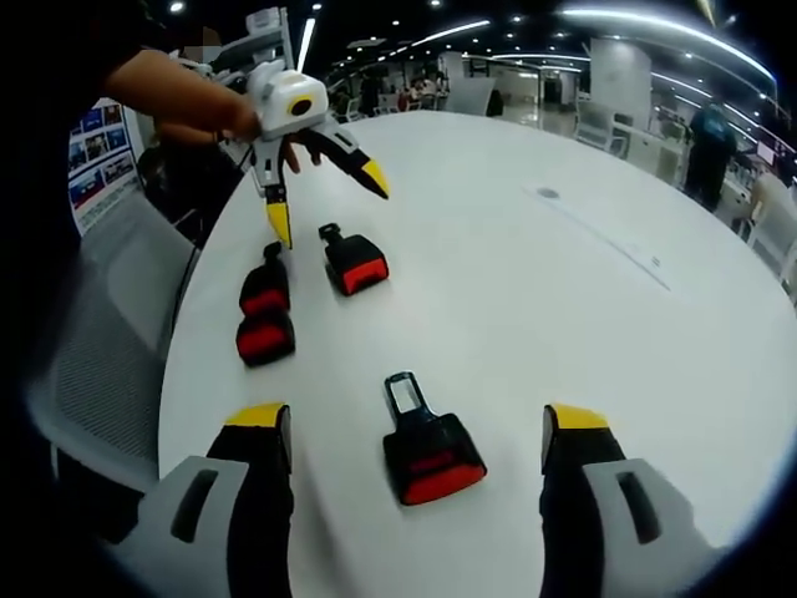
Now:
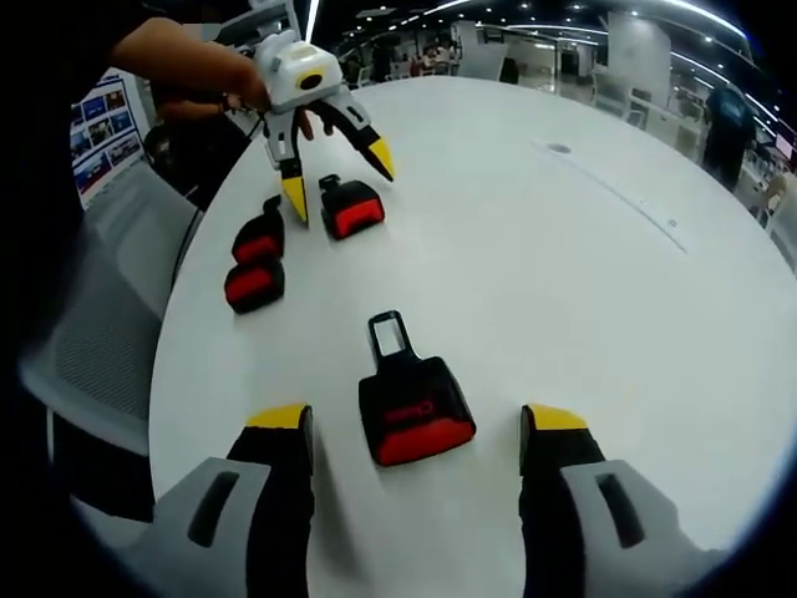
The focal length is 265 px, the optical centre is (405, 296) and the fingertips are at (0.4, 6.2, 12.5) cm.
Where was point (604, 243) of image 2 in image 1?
[592, 293]
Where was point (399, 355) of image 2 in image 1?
[415, 412]
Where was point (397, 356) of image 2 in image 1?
[414, 414]
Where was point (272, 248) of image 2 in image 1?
[279, 301]
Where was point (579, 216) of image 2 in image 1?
[569, 267]
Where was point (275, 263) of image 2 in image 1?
[284, 317]
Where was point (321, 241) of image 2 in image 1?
[327, 295]
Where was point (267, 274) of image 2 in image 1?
[278, 331]
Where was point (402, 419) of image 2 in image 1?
[424, 468]
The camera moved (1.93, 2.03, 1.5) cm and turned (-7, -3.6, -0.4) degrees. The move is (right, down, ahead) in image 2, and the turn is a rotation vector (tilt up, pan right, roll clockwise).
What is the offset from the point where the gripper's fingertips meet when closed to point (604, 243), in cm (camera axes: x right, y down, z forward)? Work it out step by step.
In image 1: (592, 293)
Lens distortion: too large to triangulate
Depth ≈ 19.2 cm
Right of the camera ≈ 18.6 cm
Down from the camera ≈ -4.9 cm
From the fingertips = (right, down, depth) − fingertips = (18.6, -4.9, 19.2) − (0.4, 6.2, 12.5) = (18.2, -11.1, 6.7) cm
Is that point where the fingertips would close? no
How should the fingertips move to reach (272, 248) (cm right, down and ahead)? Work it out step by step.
In image 1: (279, 301)
Lens distortion: too large to triangulate
Depth ≈ 21.9 cm
Right of the camera ≈ -12.3 cm
Down from the camera ≈ -4.4 cm
From the fingertips = (right, down, depth) − fingertips = (-12.3, -4.4, 21.9) − (0.4, 6.2, 12.5) = (-12.7, -10.6, 9.4) cm
Is that point where the fingertips would close? no
